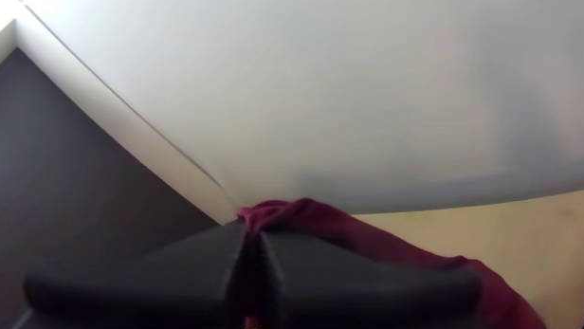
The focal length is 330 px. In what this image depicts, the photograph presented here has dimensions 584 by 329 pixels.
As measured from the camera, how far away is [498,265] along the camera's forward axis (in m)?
0.448

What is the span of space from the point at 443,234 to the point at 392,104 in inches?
10.79

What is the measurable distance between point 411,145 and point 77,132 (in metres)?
1.645

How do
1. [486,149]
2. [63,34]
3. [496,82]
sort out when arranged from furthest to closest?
[63,34]
[486,149]
[496,82]

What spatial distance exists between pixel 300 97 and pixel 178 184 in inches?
46.32

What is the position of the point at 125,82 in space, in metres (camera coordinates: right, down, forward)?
(-0.596, -0.290, 1.037)

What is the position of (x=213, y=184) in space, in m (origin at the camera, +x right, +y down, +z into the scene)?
(-0.347, 0.091, 1.426)

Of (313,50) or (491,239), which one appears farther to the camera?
(313,50)

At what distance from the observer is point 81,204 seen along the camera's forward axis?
1.486 m

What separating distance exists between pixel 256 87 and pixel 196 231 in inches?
55.01

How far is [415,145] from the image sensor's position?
2.255 feet

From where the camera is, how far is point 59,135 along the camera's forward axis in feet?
4.666

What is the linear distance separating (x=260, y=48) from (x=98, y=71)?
0.799 m

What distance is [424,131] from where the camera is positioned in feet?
2.105

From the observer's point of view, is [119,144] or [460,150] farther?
[119,144]

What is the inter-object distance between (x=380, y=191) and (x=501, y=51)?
54.1 cm

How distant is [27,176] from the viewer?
129.8 centimetres

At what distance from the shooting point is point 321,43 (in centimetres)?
57.8

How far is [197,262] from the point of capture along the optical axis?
5.8 cm

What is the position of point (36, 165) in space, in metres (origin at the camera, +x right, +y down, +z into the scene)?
(-1.337, 0.032, 1.332)

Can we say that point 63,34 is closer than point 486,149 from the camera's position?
No

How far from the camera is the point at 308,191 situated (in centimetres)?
107.6

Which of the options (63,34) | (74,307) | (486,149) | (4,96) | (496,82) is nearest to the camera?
(74,307)
